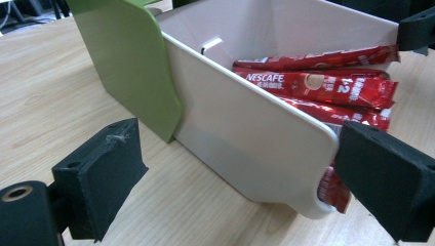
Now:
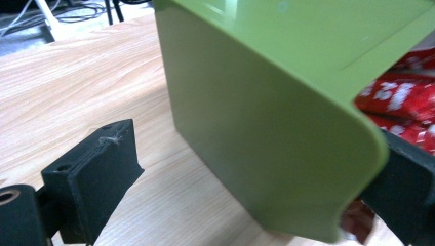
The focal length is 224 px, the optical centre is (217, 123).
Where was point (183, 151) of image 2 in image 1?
[110, 104]
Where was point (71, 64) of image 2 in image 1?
[12, 53]
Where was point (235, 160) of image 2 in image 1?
[133, 88]
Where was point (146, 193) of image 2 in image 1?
[78, 133]
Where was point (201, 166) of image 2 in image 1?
[124, 112]
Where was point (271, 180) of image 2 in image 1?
[149, 89]
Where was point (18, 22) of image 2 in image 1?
out of view
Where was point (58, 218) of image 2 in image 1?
on the gripper
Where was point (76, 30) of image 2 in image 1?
hidden
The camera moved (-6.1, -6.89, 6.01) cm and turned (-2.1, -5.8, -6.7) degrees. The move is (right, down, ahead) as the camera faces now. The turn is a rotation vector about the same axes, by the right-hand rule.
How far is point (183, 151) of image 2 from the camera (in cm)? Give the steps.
In image 1: (110, 104)
Lens distortion: small
Corrected for the turn = (110, 104) rotated by (2.1, 5.8, 6.7) degrees = (139, 86)
Parallax in y = 86 - 151 = -65 px
Pixels from centre = 86 - 123 = -37 px
Depth = (focal length · move down - pixels from centre · move ahead) / parallax = (224 · (-6.89) - (-37) · 6.01) / (-65) = (-1543.36 - (-222.37)) / (-65) = -1320.99 / (-65) = 20.3 cm
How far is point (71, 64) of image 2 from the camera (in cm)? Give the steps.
In image 1: (12, 53)
Lens distortion: small
Corrected for the turn = (12, 53) rotated by (2.1, 5.8, 6.7) degrees = (57, 29)
Parallax in y = 29 - 64 = -35 px
Pixels from centre = 29 - 123 = -94 px
Depth = (focal length · move down - pixels from centre · move ahead) / parallax = (224 · (-6.89) - (-94) · 6.01) / (-35) = (-1543.36 - (-564.94)) / (-35) = -978.42 / (-35) = 28.0 cm
